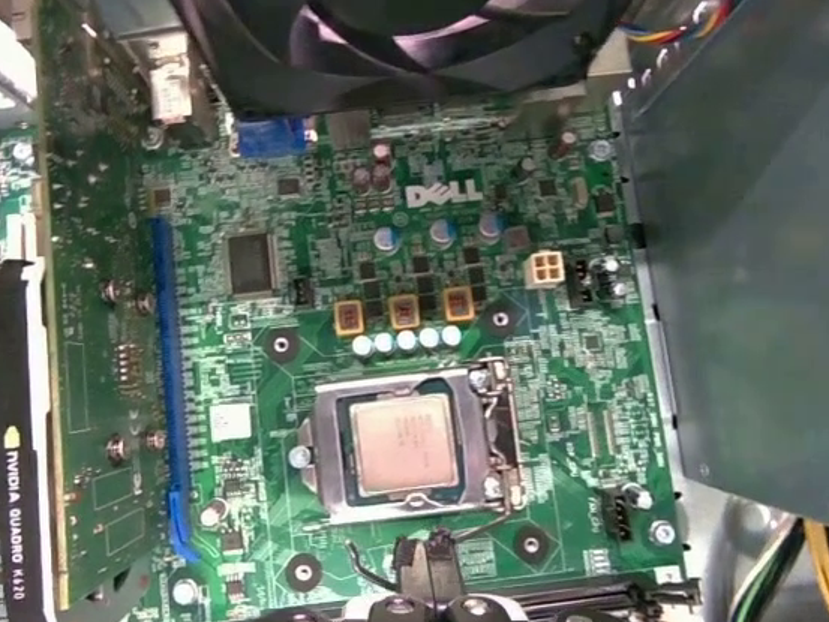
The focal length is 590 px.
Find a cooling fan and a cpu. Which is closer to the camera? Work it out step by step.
Cooling fan: pixel (402, 11), depth ≈ 12.1 cm
Cpu: pixel (402, 445), depth ≈ 19.3 cm
Comparison: 12.1 < 19.3
Answer: cooling fan
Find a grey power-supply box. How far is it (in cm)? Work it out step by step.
Location: (747, 249)
Opposite edges: (745, 0), (745, 496)
Size in the image = 496 − 0 = 496 px
Physical size ≈ 13.5 cm
Distance = focal length × physical size ÷ size in the image = 590 × 13.5 ÷ 496 = 16.1 cm
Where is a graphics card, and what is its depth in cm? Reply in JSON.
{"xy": [20, 445], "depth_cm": 13.0}
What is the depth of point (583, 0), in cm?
13.4
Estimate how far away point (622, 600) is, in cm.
18.8
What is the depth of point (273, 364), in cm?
20.3
